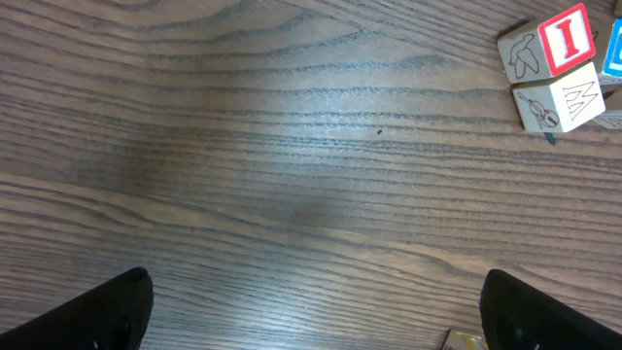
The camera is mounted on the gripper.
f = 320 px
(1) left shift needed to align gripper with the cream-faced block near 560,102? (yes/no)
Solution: No.
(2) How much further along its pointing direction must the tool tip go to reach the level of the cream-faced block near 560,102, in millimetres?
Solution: Approx. 107 mm.
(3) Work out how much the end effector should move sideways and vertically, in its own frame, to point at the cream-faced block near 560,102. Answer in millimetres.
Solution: Right by 141 mm; up by 32 mm.
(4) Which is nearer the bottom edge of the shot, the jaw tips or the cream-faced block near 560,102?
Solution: The jaw tips.
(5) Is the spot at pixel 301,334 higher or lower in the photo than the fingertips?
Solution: Lower.
